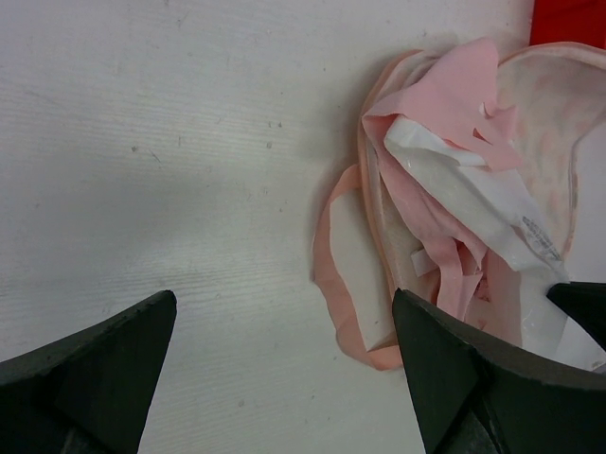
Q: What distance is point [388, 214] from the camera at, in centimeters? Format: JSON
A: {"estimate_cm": 29}
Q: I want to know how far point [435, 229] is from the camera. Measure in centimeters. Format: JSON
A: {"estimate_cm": 28}
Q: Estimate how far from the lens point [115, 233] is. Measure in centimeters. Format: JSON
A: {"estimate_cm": 20}
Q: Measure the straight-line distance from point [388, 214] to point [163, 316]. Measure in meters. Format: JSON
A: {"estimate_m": 0.20}
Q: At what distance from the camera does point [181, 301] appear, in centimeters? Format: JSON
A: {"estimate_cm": 23}
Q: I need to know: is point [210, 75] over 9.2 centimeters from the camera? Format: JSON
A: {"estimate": true}
